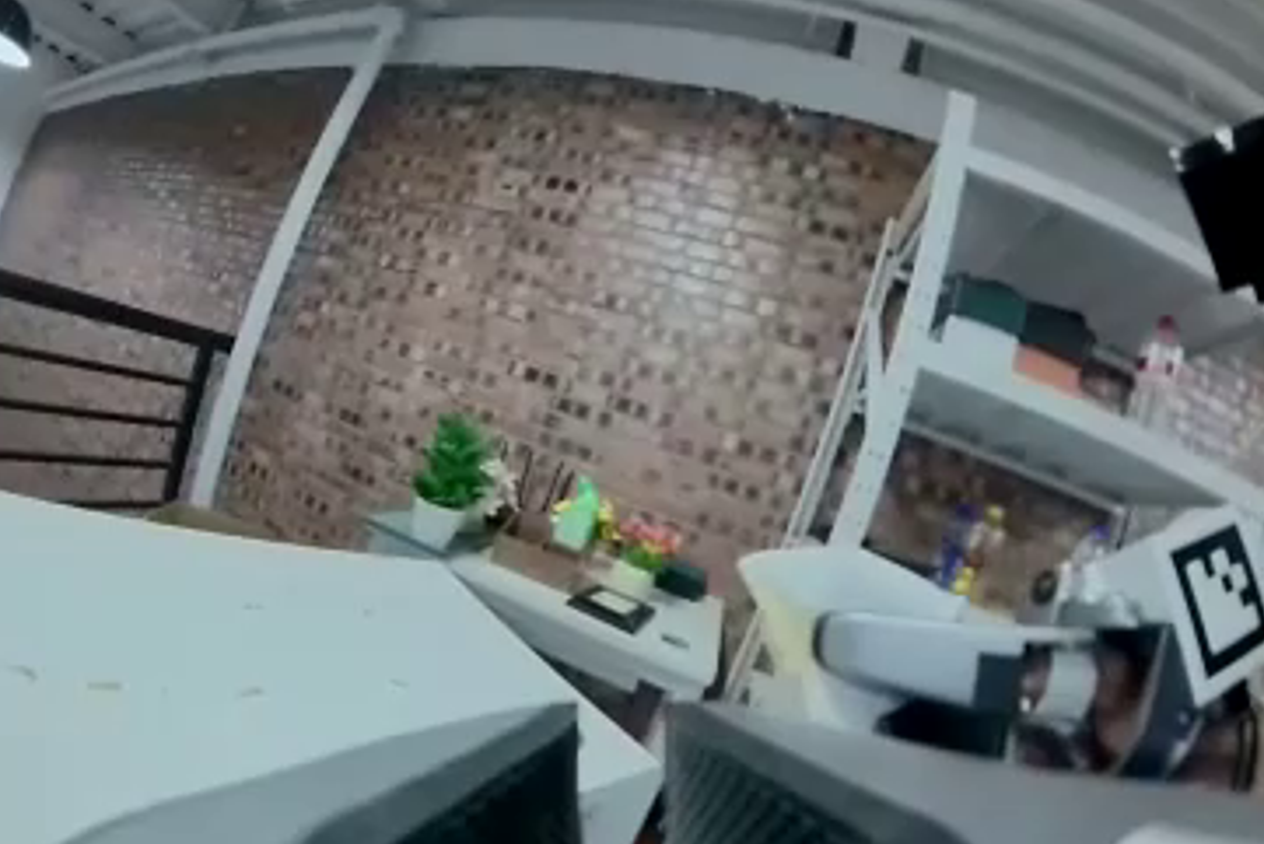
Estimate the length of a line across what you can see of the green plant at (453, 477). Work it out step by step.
Physical size ~ 17.9 cm
Edge pixels: (442, 507), (473, 425)
Size in the image = sqrt((473 - 442)**2 + (507 - 425)**2) = 88 px
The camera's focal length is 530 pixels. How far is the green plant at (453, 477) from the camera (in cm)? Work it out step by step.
Depth = focal length * physical size / size in the image = 530 * 17.9 / 88 = 107.8 cm
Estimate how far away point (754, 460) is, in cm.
149.3
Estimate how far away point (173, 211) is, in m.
2.327
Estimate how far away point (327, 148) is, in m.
1.843
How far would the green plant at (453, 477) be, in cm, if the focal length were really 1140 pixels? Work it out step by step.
Depth = focal length * physical size / size in the image = 1140 * 17.9 / 88 = 231.9 cm
